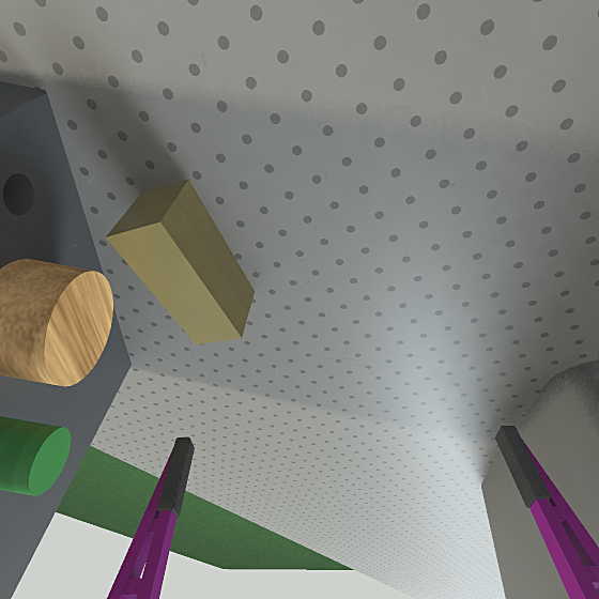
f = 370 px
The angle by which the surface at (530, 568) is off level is 90 degrees.
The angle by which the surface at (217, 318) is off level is 0 degrees.
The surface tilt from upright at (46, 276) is 9 degrees.
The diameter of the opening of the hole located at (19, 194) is 1.2 centimeters.
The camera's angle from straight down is 46 degrees.
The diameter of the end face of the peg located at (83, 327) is 3.8 centimeters.
